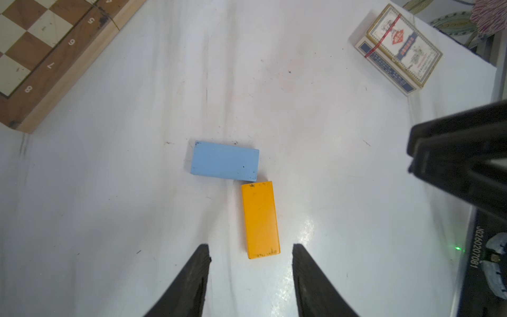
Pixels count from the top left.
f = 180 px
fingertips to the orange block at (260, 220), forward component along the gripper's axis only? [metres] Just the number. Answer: 0.05
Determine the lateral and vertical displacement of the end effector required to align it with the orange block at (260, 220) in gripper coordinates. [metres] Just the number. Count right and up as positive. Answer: [0.01, -0.03]
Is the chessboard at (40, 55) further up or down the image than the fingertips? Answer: up
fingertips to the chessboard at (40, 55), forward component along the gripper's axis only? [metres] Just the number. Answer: 0.11
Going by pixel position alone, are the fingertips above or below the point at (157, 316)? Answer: above
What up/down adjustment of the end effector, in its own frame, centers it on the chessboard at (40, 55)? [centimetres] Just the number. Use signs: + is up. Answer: 9
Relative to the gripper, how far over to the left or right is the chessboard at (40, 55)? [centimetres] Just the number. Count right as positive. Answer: -18
